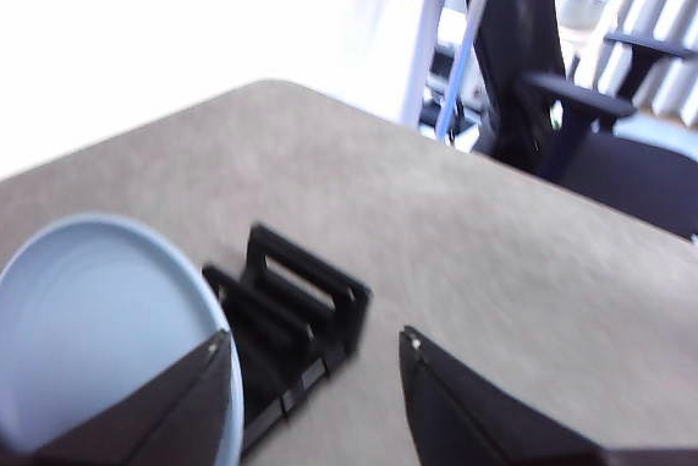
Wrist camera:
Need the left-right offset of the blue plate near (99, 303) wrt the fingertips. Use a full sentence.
Lining my fingers up with the blue plate near (99, 303) takes a sideways move of 12.6 centimeters to the left.
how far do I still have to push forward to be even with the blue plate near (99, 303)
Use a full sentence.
To be level with the blue plate near (99, 303), the gripper must still advance 17.4 centimeters.
